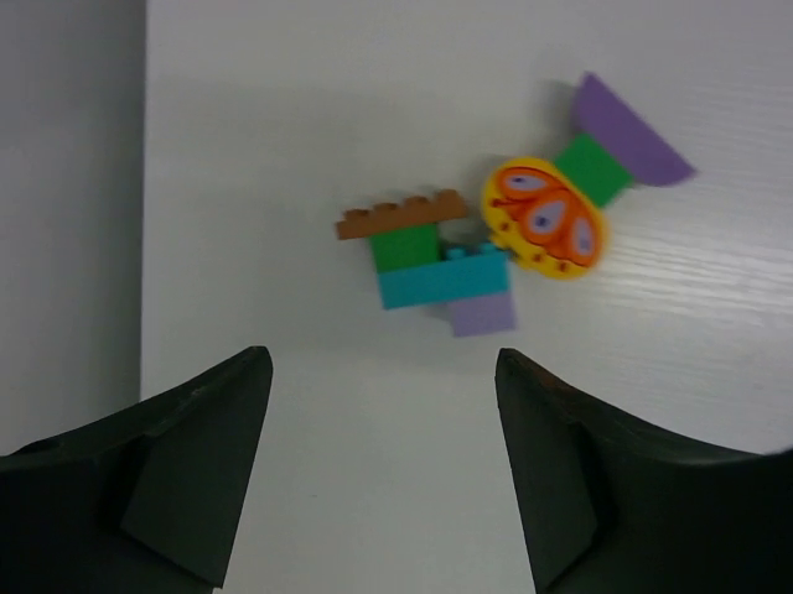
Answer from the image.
- Reading the picture as a north-up map, is the green brick near (585,161) further north than the purple brick near (486,314)?
- yes
- Trimming the image upward from its lower edge, which of the purple brick near (486,314) or the green brick near (585,161) is the first to be trimmed off?
- the purple brick
- If the gripper's shell got scuffed by the purple brick near (486,314), which side, right or left in the camera's view, would the scuff most likely be on?
- right
